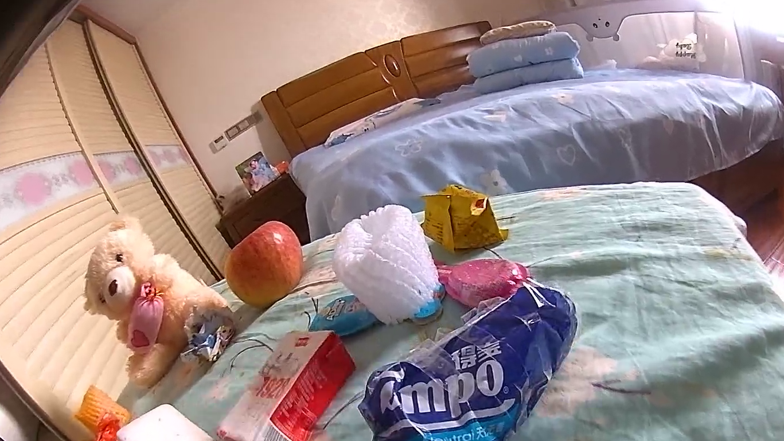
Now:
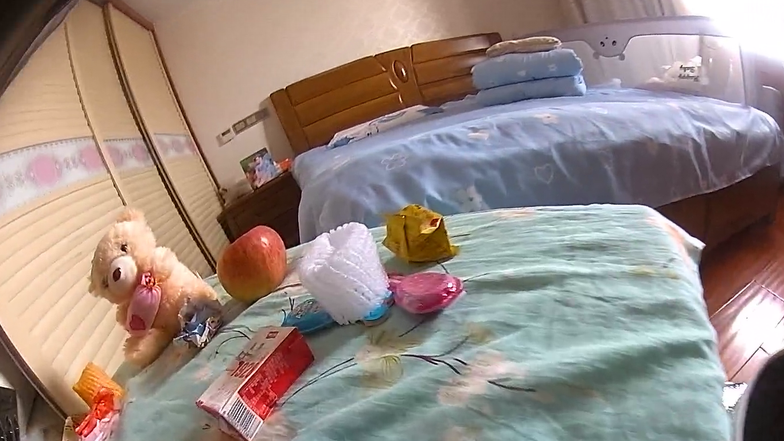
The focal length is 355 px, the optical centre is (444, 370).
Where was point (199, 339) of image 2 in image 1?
[211, 352]
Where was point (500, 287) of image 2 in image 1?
[571, 272]
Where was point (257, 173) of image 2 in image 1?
[254, 177]
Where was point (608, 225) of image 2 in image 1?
[664, 204]
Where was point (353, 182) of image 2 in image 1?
[367, 171]
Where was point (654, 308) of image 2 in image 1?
[740, 293]
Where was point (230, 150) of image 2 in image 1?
[224, 157]
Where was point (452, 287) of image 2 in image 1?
[517, 274]
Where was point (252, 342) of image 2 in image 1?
[277, 352]
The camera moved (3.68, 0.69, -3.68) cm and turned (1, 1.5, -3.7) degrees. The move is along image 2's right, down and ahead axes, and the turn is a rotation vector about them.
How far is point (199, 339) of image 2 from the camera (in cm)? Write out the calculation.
In image 1: (211, 352)
Lens distortion: too large to triangulate
Estimated depth ≈ 33.1 cm
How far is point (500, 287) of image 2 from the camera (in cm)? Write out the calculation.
In image 1: (571, 272)
Lens distortion: too large to triangulate
Estimated depth ≈ 24.3 cm
